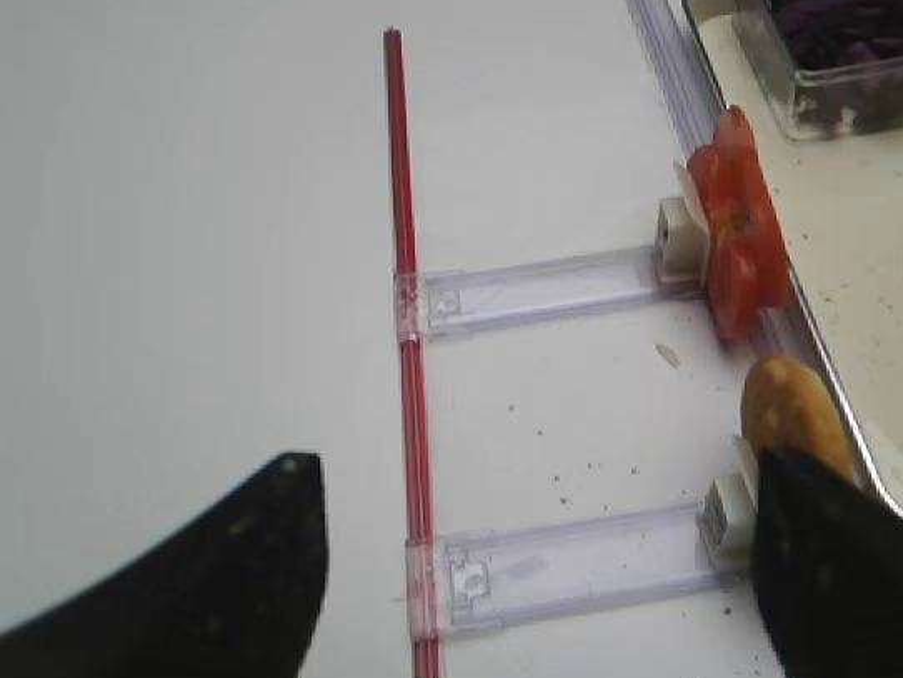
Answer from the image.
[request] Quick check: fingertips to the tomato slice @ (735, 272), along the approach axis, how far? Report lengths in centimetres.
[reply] About 22.9 cm
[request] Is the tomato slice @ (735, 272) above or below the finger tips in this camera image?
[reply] Above
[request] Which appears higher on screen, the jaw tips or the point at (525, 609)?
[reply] The jaw tips
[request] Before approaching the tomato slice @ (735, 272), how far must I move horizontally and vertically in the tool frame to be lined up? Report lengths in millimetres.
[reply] Right by 87 mm; down by 39 mm
